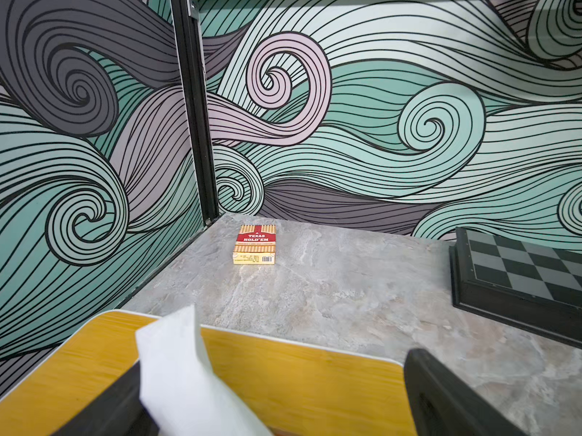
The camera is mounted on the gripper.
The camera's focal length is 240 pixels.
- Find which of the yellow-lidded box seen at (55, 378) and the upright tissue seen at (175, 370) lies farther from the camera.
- Farther: the yellow-lidded box
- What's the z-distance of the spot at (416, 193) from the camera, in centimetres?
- 48 cm, roughly.
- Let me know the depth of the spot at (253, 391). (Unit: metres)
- Estimated at 0.13 m.
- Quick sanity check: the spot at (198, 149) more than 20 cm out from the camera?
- yes
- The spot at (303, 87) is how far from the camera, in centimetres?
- That's 45 cm.
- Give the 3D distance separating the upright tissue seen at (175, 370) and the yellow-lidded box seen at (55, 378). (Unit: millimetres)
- It comes to 114 mm.
